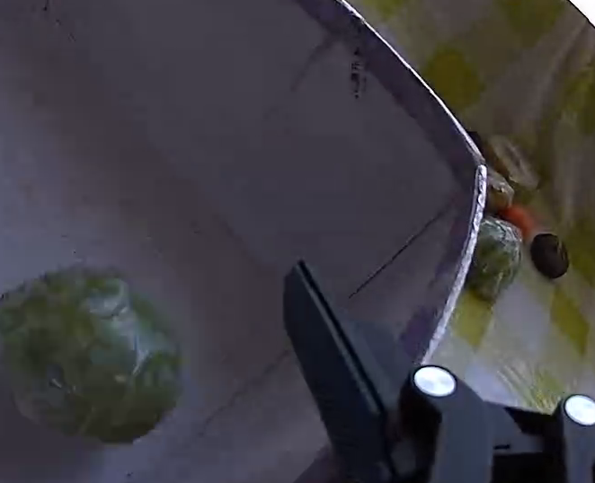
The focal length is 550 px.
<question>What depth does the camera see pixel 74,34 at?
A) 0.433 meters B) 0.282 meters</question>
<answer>B)</answer>
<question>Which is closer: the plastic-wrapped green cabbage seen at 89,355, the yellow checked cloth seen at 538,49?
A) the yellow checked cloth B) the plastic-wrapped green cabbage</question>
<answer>B)</answer>
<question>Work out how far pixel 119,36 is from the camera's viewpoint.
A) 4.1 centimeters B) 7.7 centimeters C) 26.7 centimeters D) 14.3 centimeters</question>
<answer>C)</answer>
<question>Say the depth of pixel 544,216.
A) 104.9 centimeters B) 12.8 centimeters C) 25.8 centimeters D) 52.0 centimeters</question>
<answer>D)</answer>
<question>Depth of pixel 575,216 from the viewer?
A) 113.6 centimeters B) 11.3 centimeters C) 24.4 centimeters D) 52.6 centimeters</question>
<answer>D)</answer>
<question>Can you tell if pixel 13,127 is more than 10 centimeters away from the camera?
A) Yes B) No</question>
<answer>A)</answer>
